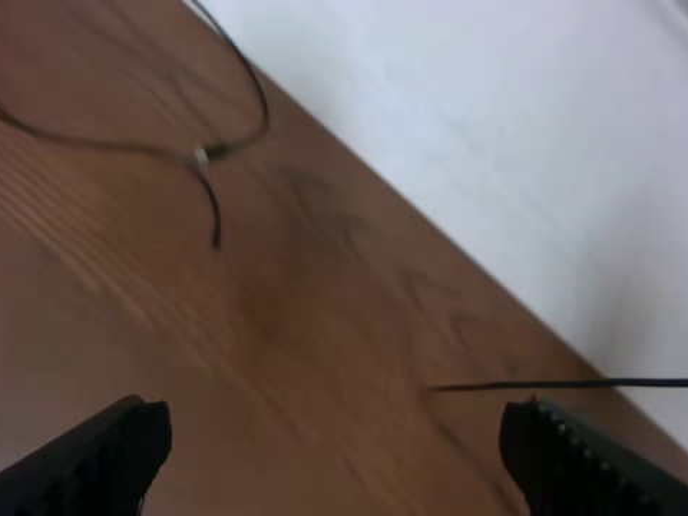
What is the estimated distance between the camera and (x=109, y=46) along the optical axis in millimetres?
526

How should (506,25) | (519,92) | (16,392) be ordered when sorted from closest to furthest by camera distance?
(16,392) < (506,25) < (519,92)

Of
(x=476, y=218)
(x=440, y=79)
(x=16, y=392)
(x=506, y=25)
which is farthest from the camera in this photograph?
(x=476, y=218)

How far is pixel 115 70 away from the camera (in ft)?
1.704

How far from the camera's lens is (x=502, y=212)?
0.602m

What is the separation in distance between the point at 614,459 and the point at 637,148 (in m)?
0.492

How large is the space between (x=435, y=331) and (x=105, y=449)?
563 mm

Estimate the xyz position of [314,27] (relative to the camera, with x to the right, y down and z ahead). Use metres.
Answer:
(-0.034, -0.266, 0.536)

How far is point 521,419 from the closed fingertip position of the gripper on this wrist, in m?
0.039

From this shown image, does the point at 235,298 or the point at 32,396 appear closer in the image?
the point at 32,396

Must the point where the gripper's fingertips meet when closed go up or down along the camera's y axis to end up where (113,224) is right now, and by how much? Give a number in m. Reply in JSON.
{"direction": "up", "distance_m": 0.068}

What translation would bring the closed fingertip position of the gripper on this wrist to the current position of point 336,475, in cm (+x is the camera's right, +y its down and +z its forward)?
(-0.6, 19.6, 39.5)

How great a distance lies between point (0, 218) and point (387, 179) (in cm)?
45.0

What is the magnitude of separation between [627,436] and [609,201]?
42.4 cm

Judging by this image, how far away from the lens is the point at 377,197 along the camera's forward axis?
64.2 cm

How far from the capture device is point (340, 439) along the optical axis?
0.506m

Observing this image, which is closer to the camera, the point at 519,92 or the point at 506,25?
the point at 506,25

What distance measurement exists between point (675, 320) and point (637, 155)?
258 millimetres

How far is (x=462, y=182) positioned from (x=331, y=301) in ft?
0.742

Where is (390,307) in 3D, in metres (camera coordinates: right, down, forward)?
(0.059, 0.063, 0.593)

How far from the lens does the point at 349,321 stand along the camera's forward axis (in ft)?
1.832

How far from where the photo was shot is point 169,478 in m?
0.417

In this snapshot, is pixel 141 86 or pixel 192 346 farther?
pixel 141 86

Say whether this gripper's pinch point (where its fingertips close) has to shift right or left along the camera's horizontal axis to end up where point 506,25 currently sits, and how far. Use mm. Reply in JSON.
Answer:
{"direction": "right", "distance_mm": 156}

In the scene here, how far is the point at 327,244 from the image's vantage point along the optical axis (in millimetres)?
579

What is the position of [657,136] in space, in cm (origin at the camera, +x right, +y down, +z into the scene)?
(30.3, -11.7, 45.0)

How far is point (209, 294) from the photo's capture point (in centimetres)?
48.9
